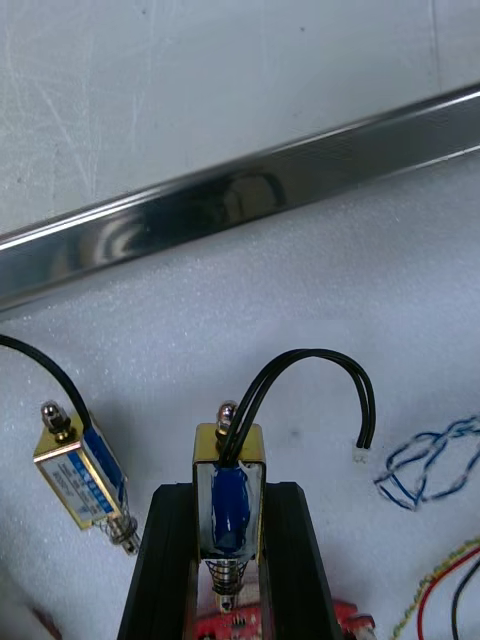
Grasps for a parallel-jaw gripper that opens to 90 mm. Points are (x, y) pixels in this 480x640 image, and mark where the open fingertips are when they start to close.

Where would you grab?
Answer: [[288, 393], [289, 314]]

